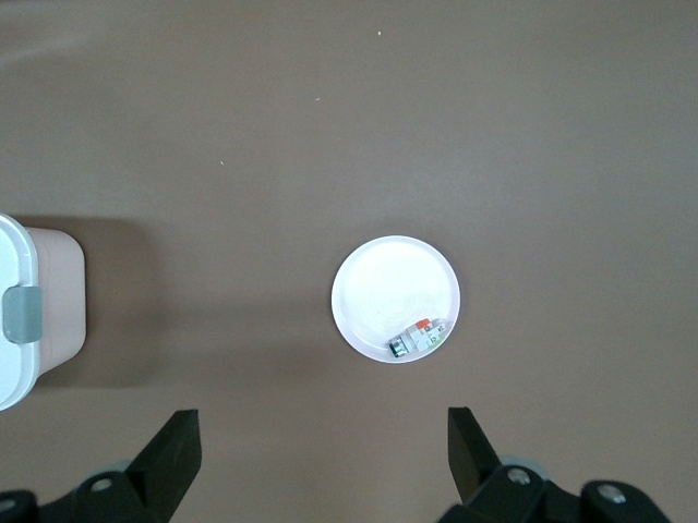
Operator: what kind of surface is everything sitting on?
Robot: plain, smooth grey-brown surface
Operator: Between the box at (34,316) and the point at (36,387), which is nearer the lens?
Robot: the box at (34,316)
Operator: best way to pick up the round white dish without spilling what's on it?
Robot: grip the rim, keep it level
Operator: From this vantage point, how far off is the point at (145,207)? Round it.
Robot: 62 cm
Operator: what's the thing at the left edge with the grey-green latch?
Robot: a lidded plastic container
